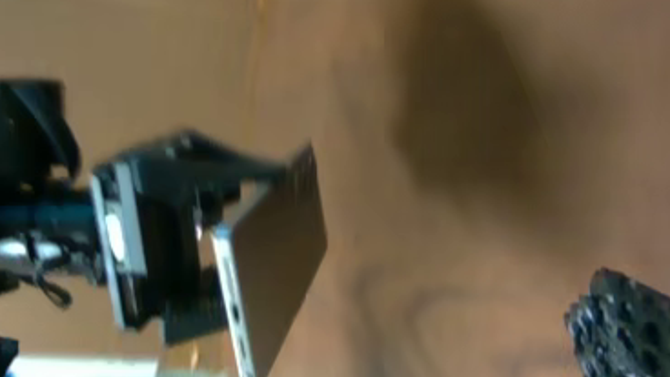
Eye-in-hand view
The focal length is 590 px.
Question: Tell me whether the jaws would still fall short of the phone seen at (x=277, y=261) once pushed 30 centimeters along their axis. (Y/N)
Answer: N

Question: how far left or right do the fingers have to go to be in line with the phone seen at (x=277, y=261)
Answer: right by 0.7 centimeters

